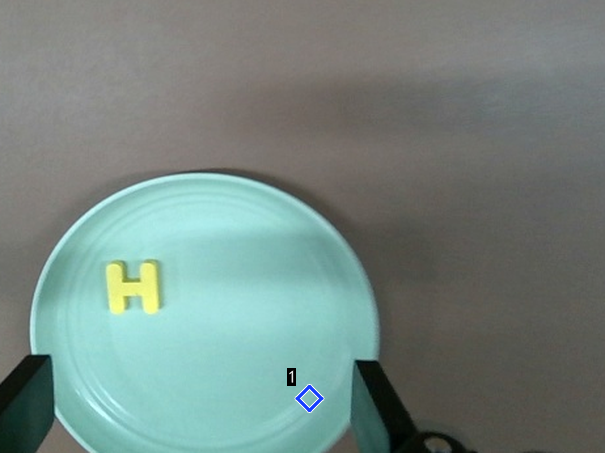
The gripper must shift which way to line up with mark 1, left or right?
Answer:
Mark 1 is positioned to the gripper's right.
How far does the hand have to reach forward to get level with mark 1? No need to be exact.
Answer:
In the gripper's forward direction, the gap from the tips to mark 1 measures 6 inches.
